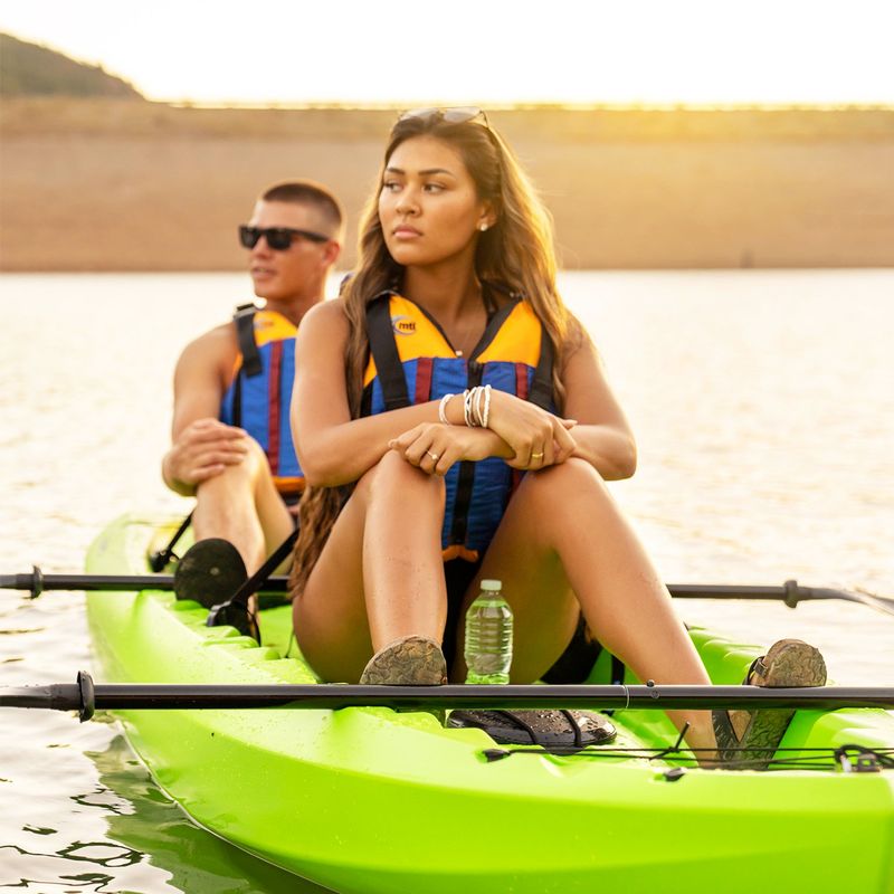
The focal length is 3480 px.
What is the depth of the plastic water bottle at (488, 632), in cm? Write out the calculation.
Endpoints: (488, 579), (488, 685)
Real size ≈ 22.3 cm
Size in the image = 685 - 579 = 106 px
Distance from the camera = focal length · real size / size in the image = 3480 · 22.3 / 106 = 732.1 cm
